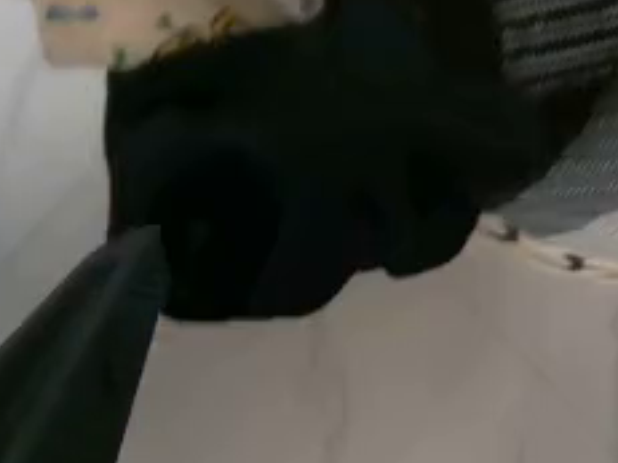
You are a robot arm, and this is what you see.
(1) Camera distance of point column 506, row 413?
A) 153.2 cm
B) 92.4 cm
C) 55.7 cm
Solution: B
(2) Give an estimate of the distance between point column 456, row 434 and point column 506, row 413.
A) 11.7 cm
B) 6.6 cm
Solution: B
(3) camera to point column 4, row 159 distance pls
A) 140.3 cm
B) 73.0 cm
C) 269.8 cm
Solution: B
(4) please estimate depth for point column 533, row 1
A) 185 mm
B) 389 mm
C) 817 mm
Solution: C
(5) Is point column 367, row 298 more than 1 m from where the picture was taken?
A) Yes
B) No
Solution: B
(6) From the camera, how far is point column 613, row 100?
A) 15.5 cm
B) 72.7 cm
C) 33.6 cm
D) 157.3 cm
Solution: B
